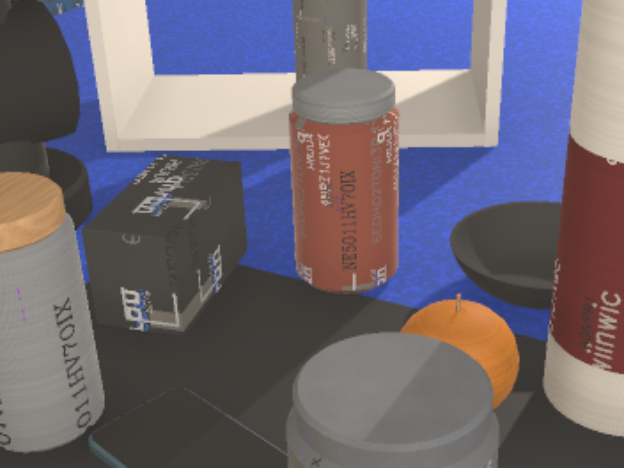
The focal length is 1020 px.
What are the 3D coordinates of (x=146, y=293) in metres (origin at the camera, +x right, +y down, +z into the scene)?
(-0.104, 0.037, 0.638)

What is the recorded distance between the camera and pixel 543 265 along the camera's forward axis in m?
0.704

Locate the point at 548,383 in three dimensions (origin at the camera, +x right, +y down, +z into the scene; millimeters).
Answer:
(133, 84, 572)

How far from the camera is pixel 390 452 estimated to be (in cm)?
35.7

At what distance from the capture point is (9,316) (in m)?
0.501

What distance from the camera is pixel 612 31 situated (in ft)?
1.515

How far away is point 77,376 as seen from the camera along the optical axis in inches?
21.17

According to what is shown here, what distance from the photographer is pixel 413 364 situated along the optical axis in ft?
1.317

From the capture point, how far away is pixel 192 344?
2.091ft

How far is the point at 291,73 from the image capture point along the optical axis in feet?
3.467
